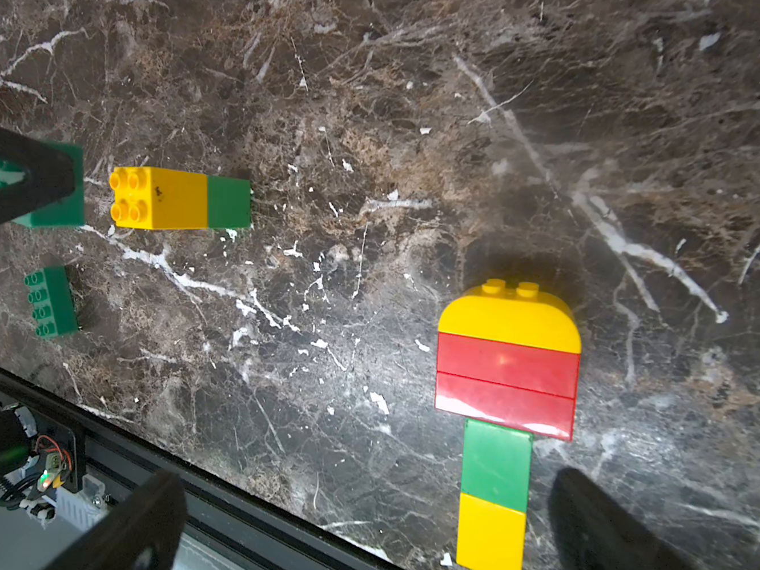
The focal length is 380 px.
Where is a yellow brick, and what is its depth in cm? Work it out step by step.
Position in the image: (492, 526)
Edges: (458, 537), (524, 543)
Size in pixels = sqrt((524 - 458)^2 + (543 - 537)^2) = 66 px
Physical size: about 3.2 cm
Depth = focal length * physical size / size in pixels = 380 * 3.2 / 66 = 18.4 cm
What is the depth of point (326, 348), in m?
0.262
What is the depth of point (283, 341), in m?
0.278
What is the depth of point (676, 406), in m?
0.181
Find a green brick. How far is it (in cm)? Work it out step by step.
Position in the image: (496, 448)
Edges: (493, 503), (499, 426)
Size in pixels = sqrt((499 - 493)^2 + (503 - 426)^2) = 77 px
Physical size: about 3.8 cm
Depth = focal length * physical size / size in pixels = 380 * 3.8 / 77 = 18.8 cm
